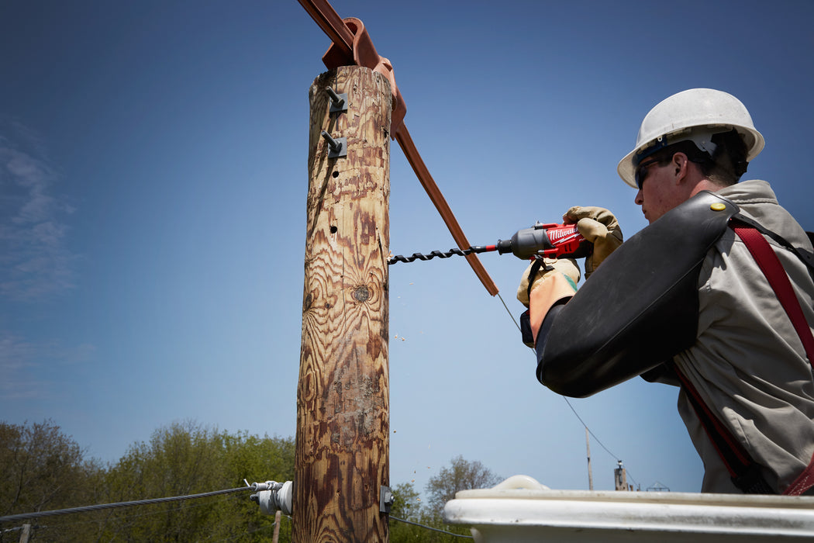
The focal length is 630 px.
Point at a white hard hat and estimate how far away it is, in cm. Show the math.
Location: (691, 126)
Endpoints: (619, 162), (748, 112)
Apparent size = √((748 - 619)² + (162 - 112)²) = 138 px
Physical size ≈ 28.7 cm
Distance = focal length × physical size / apparent size = 630 × 28.7 / 138 = 131.0 cm
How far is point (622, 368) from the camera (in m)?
1.011
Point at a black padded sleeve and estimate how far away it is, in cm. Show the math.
Location: (633, 303)
Endpoints: (555, 390), (728, 201)
Apparent size = √((728 - 555)² + (390 - 201)²) = 256 px
Physical size ≈ 40.4 cm
Distance = focal length × physical size / apparent size = 630 × 40.4 / 256 = 99.4 cm
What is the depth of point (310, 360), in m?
1.606
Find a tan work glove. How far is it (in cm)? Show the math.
Location: (546, 291)
Endpoints: (523, 340), (567, 258)
Apparent size = √((567 - 523)² + (340 - 258)²) = 93 px
Physical size ≈ 17.8 cm
Distance = focal length × physical size / apparent size = 630 × 17.8 / 93 = 120.6 cm
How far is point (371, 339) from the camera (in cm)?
160.3
